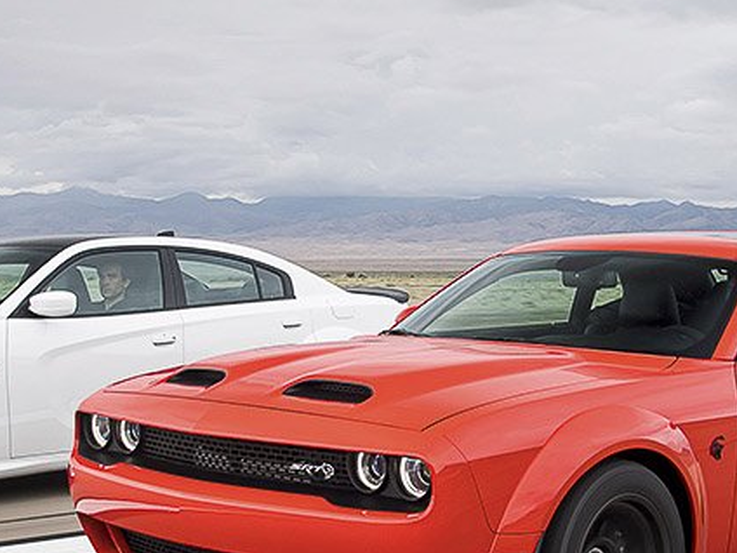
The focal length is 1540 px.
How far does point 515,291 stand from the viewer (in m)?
6.10

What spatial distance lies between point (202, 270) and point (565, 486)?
4846mm

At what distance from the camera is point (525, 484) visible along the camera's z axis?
14.3ft

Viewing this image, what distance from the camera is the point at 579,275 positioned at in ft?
19.5

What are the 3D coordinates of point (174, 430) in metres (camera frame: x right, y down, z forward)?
(-0.61, 0.48, 4.83)

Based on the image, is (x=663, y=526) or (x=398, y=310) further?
(x=398, y=310)

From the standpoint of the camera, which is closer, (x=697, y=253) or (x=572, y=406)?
(x=572, y=406)

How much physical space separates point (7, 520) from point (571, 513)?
3697mm

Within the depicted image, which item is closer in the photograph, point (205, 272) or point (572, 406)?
point (572, 406)

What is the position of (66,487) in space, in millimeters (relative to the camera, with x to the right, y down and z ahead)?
(-1669, 1169, 8476)

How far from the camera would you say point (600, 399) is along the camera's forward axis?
4695mm

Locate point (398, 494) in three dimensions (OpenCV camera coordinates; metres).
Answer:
(0.09, 0.61, 4.31)

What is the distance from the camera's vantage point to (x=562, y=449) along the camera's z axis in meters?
4.45

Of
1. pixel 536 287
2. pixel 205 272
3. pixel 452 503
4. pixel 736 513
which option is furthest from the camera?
pixel 205 272

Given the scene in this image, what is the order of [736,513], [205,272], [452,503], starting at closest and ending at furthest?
[452,503], [736,513], [205,272]

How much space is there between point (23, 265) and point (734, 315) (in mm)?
4230

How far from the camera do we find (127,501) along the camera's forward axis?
4.88 meters

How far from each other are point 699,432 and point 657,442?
0.85ft

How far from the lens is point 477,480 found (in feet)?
14.0

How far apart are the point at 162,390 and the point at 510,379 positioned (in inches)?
47.0

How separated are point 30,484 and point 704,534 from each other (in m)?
4.65

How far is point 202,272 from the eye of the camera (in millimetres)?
8965

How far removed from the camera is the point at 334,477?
4414 millimetres
